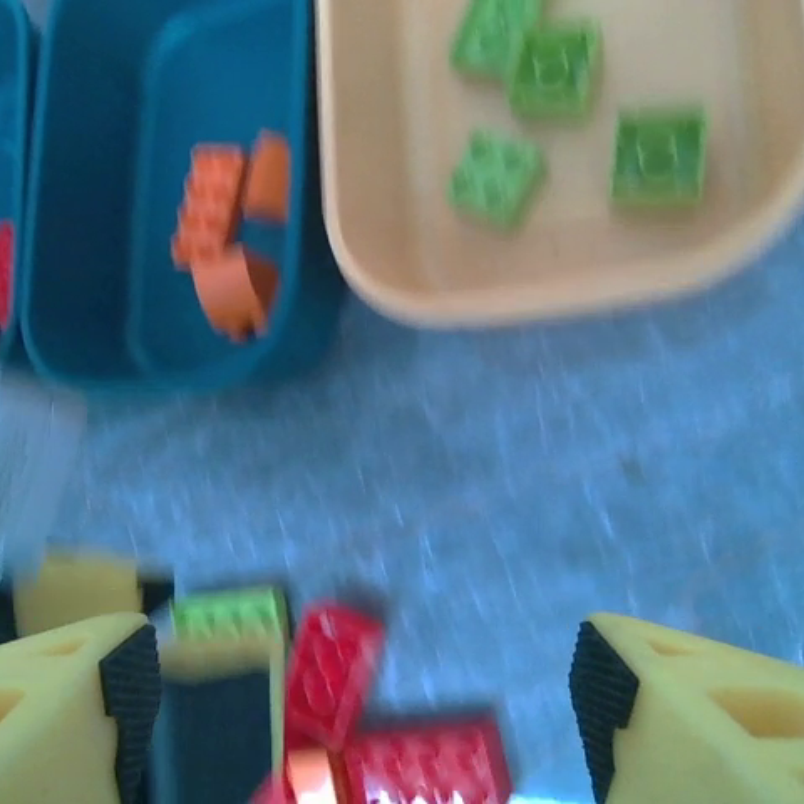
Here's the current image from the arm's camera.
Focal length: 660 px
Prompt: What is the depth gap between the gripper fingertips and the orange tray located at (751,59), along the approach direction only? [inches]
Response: 8.0 in

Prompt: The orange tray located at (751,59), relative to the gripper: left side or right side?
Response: right

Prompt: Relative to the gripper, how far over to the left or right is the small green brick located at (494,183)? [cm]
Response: right: 5.3 cm

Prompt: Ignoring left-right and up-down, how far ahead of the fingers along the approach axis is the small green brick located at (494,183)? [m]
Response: 0.207 m

